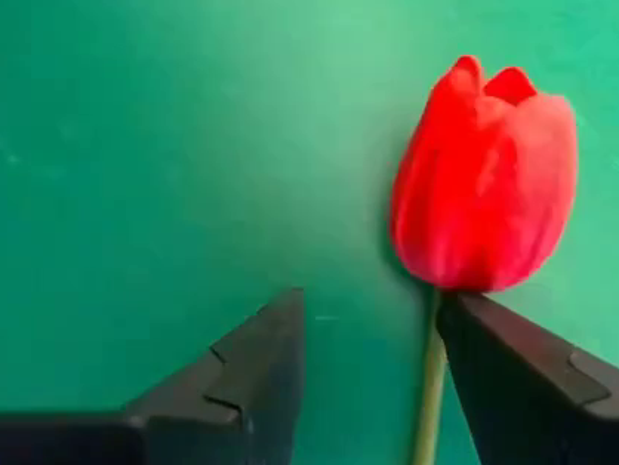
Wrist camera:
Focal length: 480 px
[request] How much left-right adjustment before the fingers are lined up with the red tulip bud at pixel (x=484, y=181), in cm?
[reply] Right: 1.7 cm
